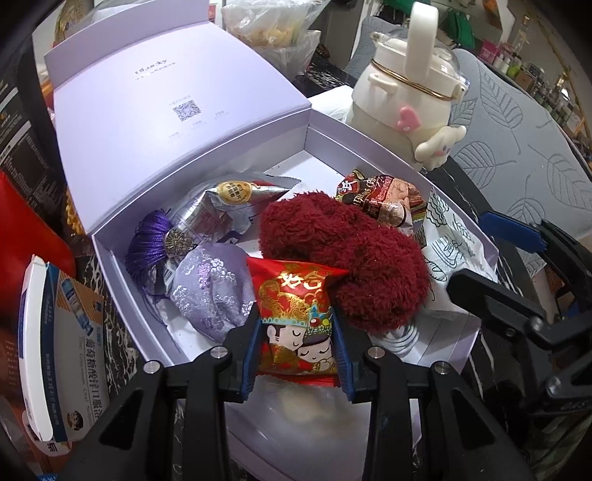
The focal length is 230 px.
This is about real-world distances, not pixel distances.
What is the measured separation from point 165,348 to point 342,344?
0.099 m

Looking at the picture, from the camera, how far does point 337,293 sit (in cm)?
11.5

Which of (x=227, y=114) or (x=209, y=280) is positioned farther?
(x=227, y=114)

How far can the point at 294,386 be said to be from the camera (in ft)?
0.423

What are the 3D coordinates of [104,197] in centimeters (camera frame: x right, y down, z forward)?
(-12.9, -3.6, 11.0)

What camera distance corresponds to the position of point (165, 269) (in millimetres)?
117

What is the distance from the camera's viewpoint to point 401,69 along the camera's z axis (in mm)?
115

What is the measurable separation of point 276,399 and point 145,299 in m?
0.112

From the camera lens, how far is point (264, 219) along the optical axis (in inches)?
5.29

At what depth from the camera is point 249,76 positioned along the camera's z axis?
0.552 ft

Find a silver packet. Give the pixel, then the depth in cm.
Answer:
(229, 200), 13.6 cm

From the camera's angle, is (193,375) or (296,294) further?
(296,294)

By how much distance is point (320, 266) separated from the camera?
10.9cm

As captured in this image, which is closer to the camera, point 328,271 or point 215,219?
point 328,271

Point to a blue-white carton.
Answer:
[55,352]

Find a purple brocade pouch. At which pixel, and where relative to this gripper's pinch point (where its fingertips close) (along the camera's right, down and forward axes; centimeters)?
(211, 289), offset (-4.2, -1.5, -2.3)

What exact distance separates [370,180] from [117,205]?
185mm

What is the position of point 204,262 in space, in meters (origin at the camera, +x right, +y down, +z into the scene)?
(-0.048, 0.007, 0.114)

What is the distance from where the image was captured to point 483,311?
0.070m

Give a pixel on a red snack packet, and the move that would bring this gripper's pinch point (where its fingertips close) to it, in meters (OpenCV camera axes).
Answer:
[296,307], offset (0.001, -0.010, -0.036)

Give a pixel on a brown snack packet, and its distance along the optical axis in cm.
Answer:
(381, 200), 14.8 cm

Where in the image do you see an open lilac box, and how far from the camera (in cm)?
(122, 281), 11.5 cm

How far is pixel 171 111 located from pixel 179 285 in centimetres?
13.8
